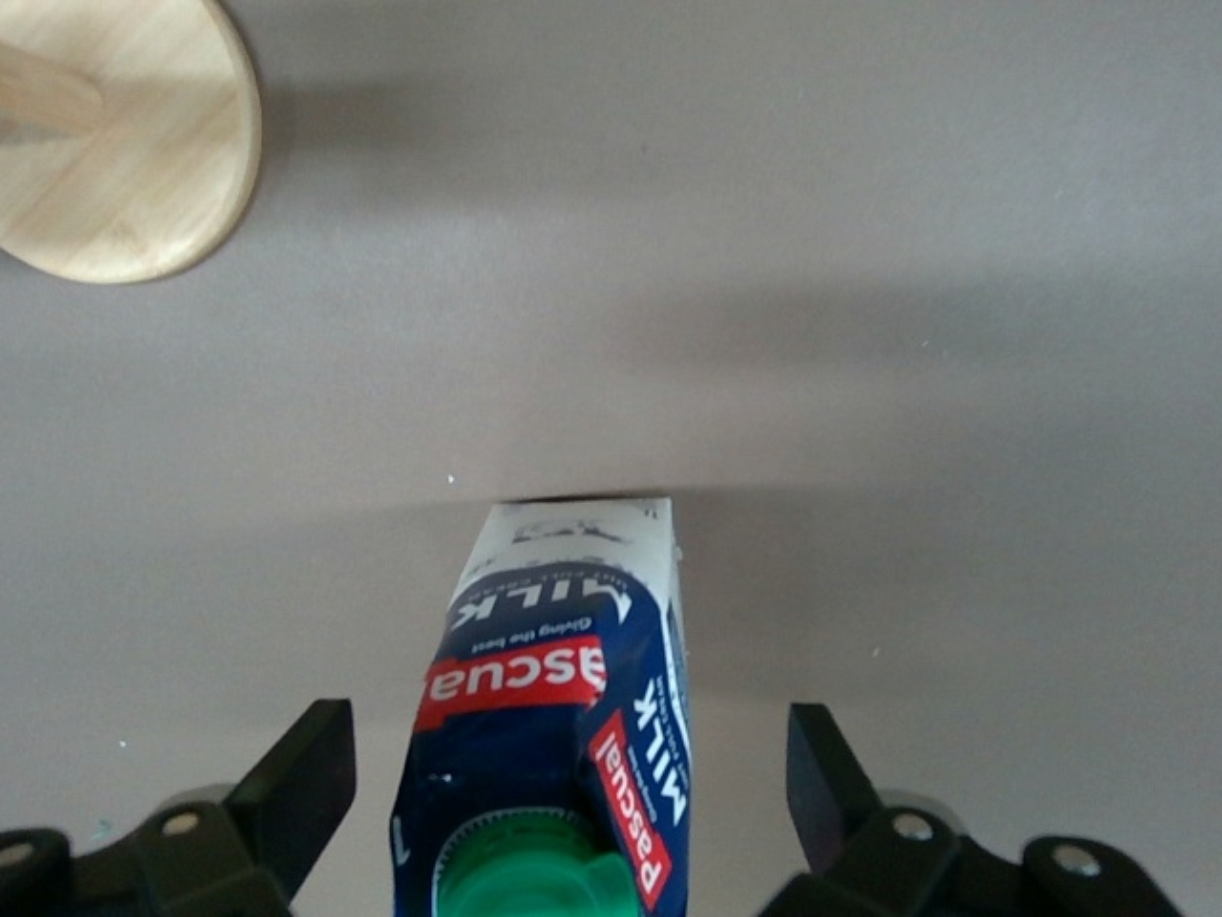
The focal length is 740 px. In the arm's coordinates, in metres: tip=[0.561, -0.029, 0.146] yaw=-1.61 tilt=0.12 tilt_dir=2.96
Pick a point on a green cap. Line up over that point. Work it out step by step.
Green cap: at (527, 864)
Going straight down, the gripper lands at: (570, 746)
Error right in the picture: about -0.004 m
Error up in the picture: about 0.004 m
Picture right, in the arm's axes = (cos(yaw), sin(yaw)) = (cos(-1.61), sin(-1.61)) = (-0.039, -0.999)
Picture up, in the arm's axes = (-sin(yaw), cos(yaw)) = (0.999, -0.039)
Move = error right * picture right + error up * picture up = -0.004 * (-0.039, -0.999) + 0.004 * (0.999, -0.039) = (0.004, 0.004) m
Target = tip + move = (0.561, -0.029) + (0.004, 0.004) = (0.565, -0.025) m
Distance to move = sqrt(0.004^2 + 0.004^2) = 0.006 m
Lined up already (within 0.02 m)? 0.006 < 0.02, so yes
